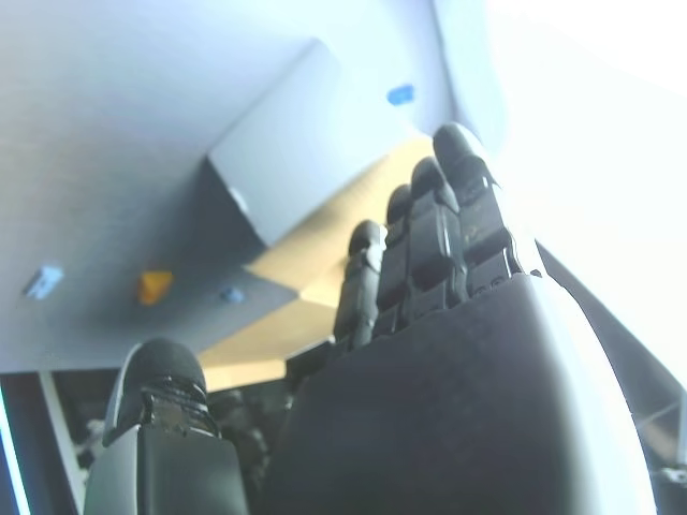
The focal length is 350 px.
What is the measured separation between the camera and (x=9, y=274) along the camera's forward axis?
298 mm

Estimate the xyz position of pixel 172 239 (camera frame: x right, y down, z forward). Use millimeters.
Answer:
(-207, -36, 376)

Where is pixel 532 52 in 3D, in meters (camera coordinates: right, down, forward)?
(0.147, -0.197, 0.311)

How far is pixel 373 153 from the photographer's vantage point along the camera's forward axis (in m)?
0.256

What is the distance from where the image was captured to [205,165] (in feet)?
1.072

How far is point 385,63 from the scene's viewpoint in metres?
0.356

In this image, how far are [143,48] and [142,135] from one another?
0.066 m

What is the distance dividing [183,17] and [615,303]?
58.1 centimetres

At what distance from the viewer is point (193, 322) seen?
1.726 ft

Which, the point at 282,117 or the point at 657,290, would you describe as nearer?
the point at 282,117

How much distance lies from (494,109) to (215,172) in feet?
1.017

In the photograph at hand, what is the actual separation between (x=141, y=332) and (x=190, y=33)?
1.252 feet

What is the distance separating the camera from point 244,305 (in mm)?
573

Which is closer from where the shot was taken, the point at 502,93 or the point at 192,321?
the point at 502,93

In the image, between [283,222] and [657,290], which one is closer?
[283,222]

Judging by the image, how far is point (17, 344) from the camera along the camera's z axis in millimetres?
364

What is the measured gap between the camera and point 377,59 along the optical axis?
1.138 feet

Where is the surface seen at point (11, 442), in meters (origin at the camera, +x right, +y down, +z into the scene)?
(-0.542, 0.257, 0.518)

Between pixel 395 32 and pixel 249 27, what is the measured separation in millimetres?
146

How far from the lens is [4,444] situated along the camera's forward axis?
1.672 feet

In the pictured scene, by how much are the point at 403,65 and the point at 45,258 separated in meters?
0.387
